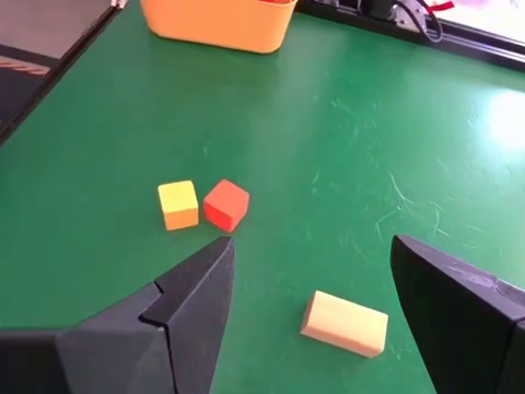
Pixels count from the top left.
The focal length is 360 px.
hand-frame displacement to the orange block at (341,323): right: 30 mm, then down: 130 mm, then forward: 122 mm
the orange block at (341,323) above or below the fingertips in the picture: below
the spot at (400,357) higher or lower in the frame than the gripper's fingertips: lower
